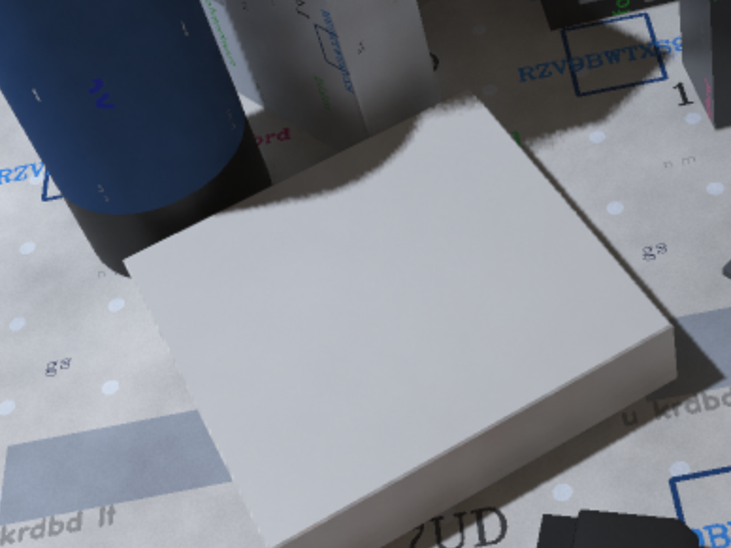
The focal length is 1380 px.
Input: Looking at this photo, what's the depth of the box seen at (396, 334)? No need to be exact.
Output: Approximately 18 inches
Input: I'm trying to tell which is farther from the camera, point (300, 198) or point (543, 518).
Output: Point (300, 198)
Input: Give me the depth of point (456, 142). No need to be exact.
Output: Approximately 20 inches
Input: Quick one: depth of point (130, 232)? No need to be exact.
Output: Approximately 21 inches
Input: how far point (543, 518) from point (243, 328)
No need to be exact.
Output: Approximately 5 inches
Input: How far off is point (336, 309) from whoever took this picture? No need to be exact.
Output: Approximately 19 inches
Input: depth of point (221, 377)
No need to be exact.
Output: Approximately 18 inches
